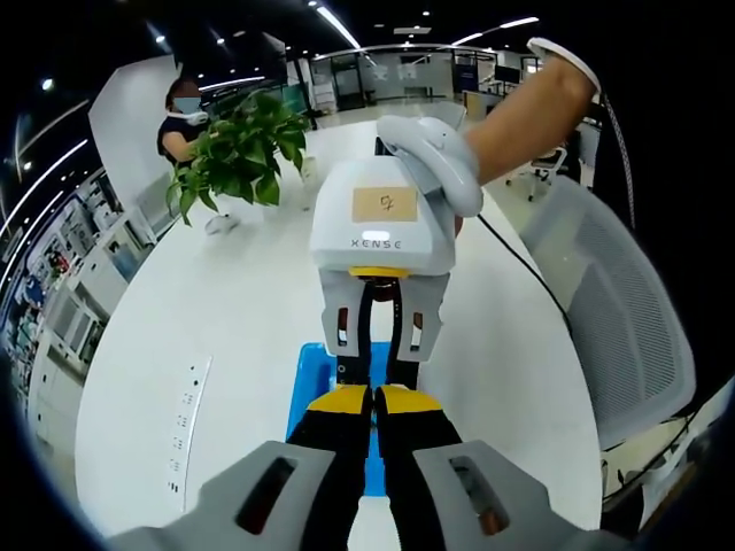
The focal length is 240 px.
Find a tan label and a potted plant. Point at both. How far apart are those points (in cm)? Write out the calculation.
Tan label: pixel (373, 203), depth ~ 9.3 cm
Potted plant: pixel (236, 165), depth ~ 43.2 cm
Difference in the image plane ~ 37.0 cm
Depth difference = 43.2 - 9.3 = 33.9 cm
Total distance = sqrt(difference in the image plane**2 + depth difference**2) = sqrt(37.0**2 + 33.9**2) = 50.2 cm
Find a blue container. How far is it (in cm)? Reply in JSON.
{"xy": [317, 366], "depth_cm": 29.1}
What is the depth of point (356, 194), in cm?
9.5
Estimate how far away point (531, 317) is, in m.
0.307
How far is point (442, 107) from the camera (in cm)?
103.4
